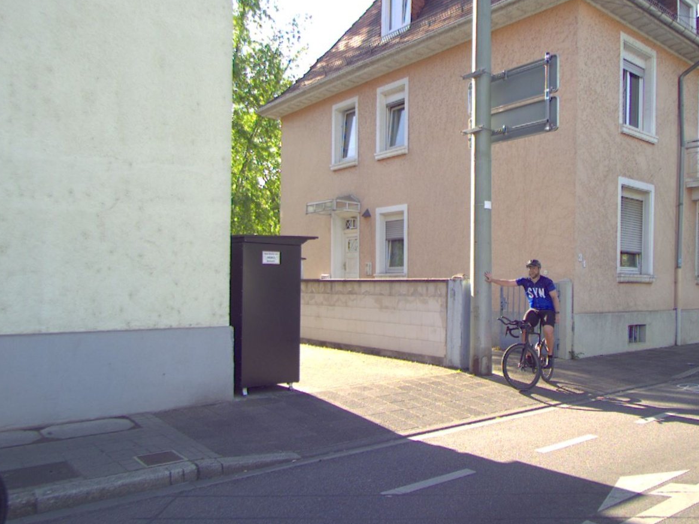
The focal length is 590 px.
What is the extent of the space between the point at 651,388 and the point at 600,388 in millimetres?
804

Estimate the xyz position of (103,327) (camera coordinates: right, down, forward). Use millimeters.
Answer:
(-2609, 678, 6429)

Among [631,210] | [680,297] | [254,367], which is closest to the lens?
[254,367]

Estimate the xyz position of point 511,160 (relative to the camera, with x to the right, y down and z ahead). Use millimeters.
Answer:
(3642, -2195, 13302)

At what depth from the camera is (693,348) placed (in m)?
13.3

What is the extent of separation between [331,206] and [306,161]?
340cm

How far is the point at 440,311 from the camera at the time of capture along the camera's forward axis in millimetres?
10202

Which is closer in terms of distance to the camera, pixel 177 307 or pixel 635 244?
pixel 177 307

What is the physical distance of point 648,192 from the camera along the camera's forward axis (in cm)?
1405

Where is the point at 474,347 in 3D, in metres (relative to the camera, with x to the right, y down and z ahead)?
(2.03, 1.33, 9.50)

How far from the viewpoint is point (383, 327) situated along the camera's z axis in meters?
11.4

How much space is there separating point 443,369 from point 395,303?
2.08m

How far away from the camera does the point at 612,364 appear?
1101cm

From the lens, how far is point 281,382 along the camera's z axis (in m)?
8.22

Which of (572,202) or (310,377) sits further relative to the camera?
(572,202)

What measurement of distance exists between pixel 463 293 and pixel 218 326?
171 inches

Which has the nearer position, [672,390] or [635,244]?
[672,390]

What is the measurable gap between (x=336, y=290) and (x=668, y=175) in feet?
28.5

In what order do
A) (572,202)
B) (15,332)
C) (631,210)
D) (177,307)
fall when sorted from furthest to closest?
1. (631,210)
2. (572,202)
3. (177,307)
4. (15,332)

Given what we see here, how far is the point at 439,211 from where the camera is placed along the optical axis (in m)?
15.0

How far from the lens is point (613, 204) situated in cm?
1279

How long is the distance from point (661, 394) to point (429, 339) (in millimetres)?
3766

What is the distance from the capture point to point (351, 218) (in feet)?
60.4
